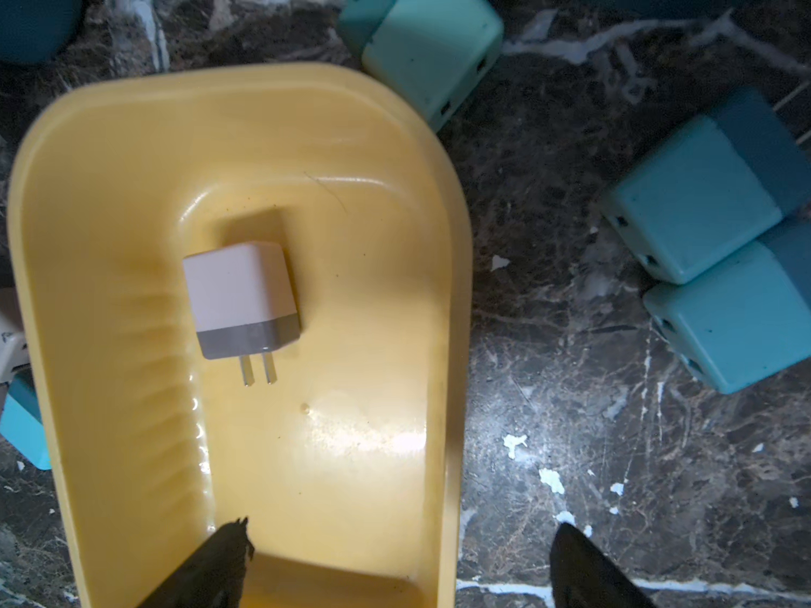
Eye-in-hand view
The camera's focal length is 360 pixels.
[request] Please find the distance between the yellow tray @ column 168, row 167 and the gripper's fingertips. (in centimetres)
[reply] From the fingertips, the distance to the yellow tray @ column 168, row 167 comes to 15.8 centimetres.
